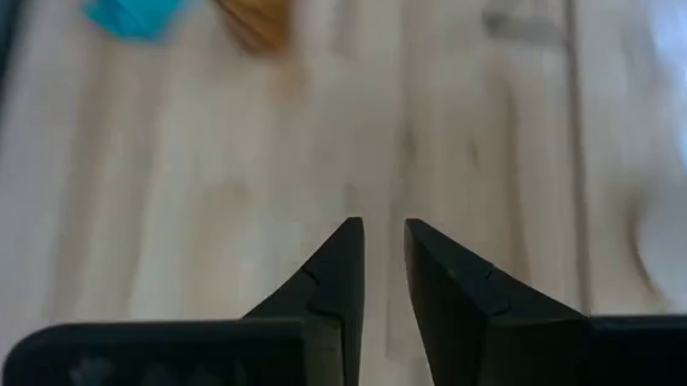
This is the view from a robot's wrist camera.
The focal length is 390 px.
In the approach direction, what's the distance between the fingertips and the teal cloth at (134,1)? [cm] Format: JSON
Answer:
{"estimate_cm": 30.8}
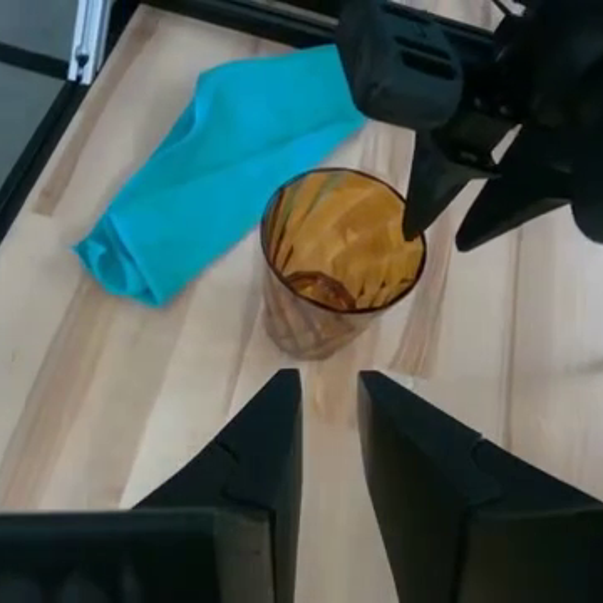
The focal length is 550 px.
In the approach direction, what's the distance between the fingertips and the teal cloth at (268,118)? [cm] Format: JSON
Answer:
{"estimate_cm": 36.6}
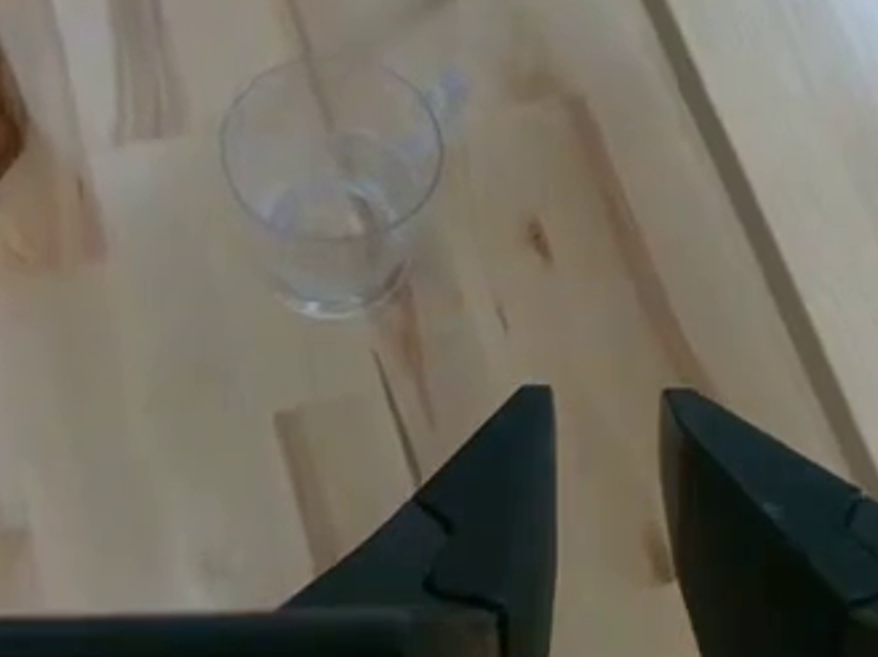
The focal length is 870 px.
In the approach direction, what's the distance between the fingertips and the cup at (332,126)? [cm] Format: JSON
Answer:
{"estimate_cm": 29.0}
